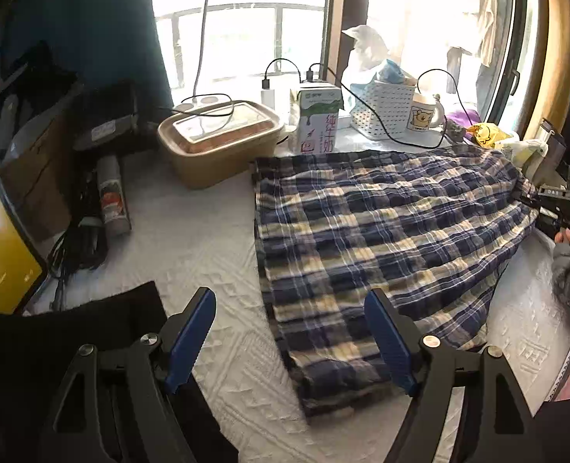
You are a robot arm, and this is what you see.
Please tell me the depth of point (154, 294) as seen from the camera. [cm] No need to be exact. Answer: about 19cm
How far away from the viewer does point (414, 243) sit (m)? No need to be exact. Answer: about 0.22m
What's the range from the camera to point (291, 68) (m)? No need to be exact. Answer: about 1.62m
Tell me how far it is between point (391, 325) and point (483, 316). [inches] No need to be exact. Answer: about 7in
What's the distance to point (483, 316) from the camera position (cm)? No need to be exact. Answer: about 16cm
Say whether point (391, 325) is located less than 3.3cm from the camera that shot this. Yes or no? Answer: no
